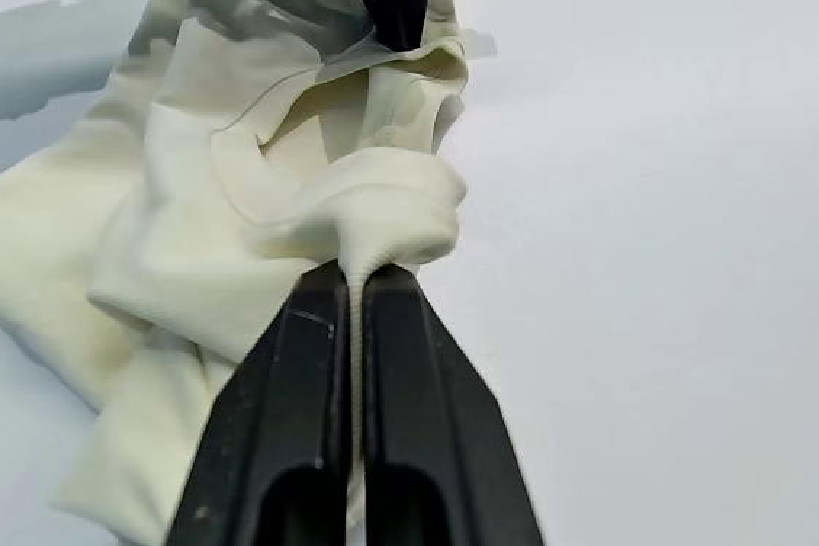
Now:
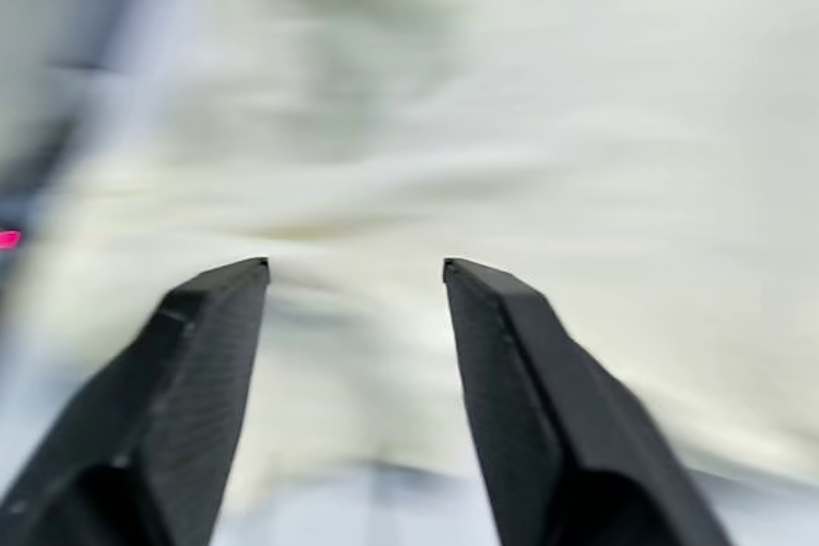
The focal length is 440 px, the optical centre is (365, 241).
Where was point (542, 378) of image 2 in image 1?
on the gripper
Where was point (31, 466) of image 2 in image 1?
on the gripper
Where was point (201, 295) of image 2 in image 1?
on the gripper
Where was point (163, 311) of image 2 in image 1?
on the gripper
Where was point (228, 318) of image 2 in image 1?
on the gripper
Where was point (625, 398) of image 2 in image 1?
on the gripper
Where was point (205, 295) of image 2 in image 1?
on the gripper
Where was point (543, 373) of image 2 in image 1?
on the gripper
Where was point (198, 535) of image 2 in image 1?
on the gripper
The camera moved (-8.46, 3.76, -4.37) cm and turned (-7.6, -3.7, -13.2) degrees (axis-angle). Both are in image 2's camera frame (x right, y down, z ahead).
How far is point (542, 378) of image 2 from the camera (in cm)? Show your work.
In image 1: it moves with the camera, so can't triangulate
Depth by eye: about 5.9 cm
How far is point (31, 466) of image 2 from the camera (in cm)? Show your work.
In image 1: it moves with the camera, so can't triangulate
Depth by eye: about 5.8 cm
